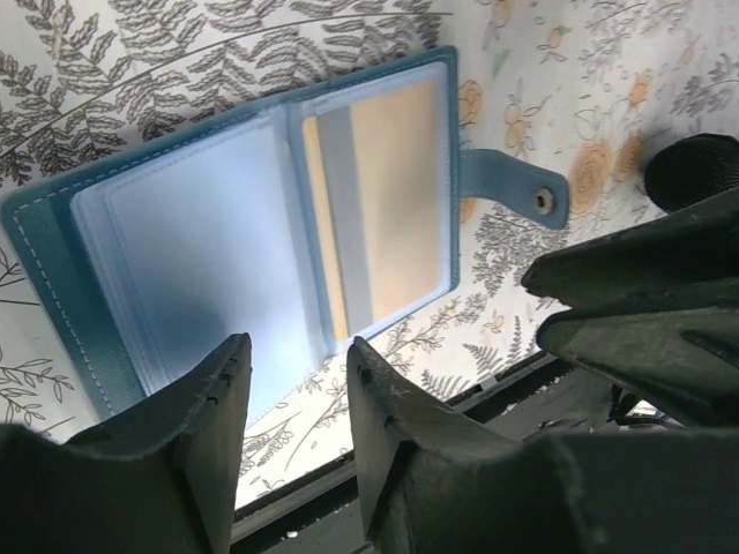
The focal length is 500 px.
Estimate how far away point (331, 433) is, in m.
0.225
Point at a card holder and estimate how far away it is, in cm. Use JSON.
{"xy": [266, 227], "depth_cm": 15.1}
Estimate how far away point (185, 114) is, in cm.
13.7
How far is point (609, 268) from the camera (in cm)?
15.5
